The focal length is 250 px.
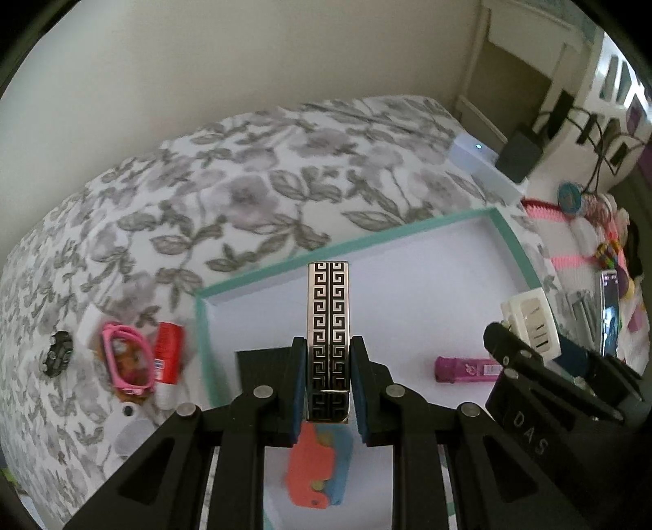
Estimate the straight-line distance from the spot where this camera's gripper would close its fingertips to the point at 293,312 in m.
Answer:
0.072

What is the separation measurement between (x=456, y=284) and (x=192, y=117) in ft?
1.550

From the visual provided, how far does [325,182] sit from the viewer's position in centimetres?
24.8

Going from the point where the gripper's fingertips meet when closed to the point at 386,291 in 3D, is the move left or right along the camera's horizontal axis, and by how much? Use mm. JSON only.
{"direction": "right", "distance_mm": 51}

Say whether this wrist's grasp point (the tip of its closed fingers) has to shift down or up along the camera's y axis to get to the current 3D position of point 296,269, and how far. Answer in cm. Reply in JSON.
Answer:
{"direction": "up", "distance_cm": 4.3}

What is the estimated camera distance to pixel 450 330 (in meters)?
0.188

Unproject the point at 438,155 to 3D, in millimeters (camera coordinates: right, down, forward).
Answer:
(149, -163, 276)

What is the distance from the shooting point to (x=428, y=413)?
0.213 feet

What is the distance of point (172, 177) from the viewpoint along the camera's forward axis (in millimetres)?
272

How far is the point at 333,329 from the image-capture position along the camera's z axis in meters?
0.106

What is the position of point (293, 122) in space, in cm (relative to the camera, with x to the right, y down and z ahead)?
(-4.6, -22.6, 30.5)

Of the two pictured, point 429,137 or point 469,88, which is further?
point 469,88

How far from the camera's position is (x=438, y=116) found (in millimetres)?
322

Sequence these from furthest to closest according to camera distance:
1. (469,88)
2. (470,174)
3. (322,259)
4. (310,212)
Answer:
(469,88) > (470,174) > (310,212) > (322,259)

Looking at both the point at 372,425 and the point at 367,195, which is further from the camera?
the point at 367,195

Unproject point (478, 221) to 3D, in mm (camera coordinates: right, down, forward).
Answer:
(158, -61, 219)

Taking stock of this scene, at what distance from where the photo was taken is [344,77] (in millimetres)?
333

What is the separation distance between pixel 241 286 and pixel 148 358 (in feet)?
0.373

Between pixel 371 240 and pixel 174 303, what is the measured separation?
186mm

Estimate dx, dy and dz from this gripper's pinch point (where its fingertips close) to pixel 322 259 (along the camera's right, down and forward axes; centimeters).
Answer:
(-0.2, -5.1, 6.5)

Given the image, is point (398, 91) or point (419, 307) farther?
point (398, 91)

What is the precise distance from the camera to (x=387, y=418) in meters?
0.069

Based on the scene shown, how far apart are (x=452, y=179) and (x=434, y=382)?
230mm

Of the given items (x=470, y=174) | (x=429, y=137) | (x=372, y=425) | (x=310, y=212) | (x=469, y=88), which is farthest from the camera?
(x=469, y=88)

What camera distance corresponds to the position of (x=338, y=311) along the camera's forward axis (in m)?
0.108

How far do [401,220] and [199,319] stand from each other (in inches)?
7.99

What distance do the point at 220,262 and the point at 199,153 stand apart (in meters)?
0.193
